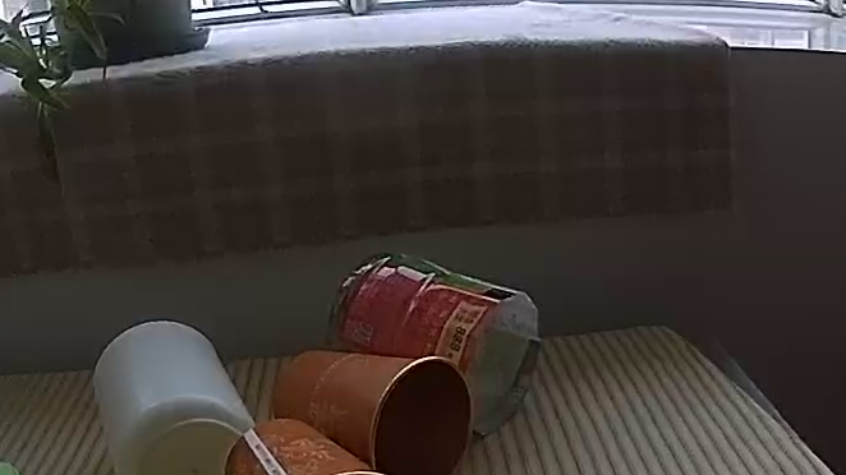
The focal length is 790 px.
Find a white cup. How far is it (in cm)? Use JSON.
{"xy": [168, 428], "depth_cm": 34.4}
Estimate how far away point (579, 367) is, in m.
0.488
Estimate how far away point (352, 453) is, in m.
0.326
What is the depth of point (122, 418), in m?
0.358
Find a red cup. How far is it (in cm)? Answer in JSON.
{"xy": [442, 319], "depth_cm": 40.5}
